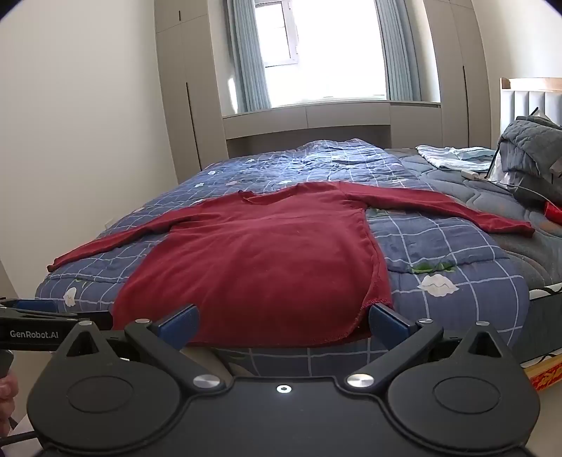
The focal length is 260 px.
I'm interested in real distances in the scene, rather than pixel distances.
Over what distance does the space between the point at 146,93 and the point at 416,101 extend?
7.196ft

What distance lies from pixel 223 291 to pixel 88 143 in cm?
158.5

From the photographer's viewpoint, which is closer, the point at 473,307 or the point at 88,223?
the point at 473,307

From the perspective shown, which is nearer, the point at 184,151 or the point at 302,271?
the point at 302,271

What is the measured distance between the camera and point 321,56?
2.08 m

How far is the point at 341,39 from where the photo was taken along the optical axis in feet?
6.46

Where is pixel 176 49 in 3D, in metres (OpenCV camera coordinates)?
(-0.948, -1.677, 1.686)

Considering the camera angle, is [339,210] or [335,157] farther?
[335,157]

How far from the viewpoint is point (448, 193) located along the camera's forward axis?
2.105 feet

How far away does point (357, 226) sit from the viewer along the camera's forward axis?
409 millimetres

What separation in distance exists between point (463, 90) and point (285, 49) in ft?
5.72

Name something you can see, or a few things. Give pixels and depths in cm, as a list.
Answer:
- grey bedding (492, 190): 64.0 cm

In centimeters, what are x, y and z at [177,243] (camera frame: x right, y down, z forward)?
(-20.3, 0.3, 46.7)

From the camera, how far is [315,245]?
1.218 ft

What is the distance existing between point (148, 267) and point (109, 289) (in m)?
0.08

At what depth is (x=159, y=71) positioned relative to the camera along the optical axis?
1782mm

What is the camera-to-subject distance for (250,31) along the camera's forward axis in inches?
75.10

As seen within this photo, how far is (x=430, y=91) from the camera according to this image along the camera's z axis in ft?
5.90
